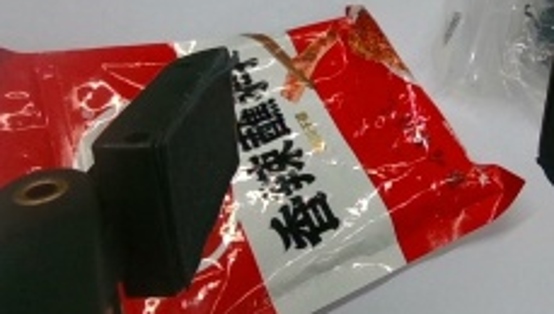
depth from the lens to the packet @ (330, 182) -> about 23.6 cm
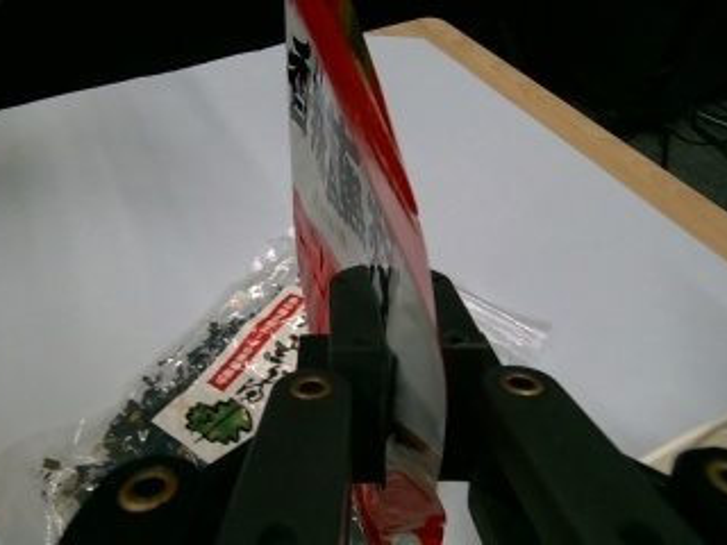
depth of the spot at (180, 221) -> about 38.7 cm
